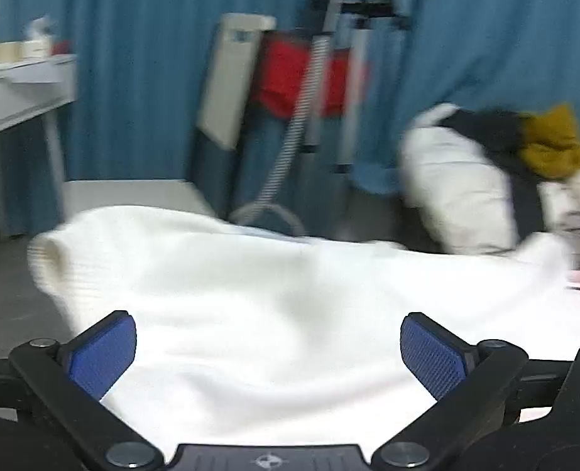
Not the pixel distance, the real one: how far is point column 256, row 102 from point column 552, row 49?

1.11 m

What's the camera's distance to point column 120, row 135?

1.71 m

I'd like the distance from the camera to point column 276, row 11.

1.48 m

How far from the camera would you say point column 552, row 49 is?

1.42 m

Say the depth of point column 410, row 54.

1.49 m

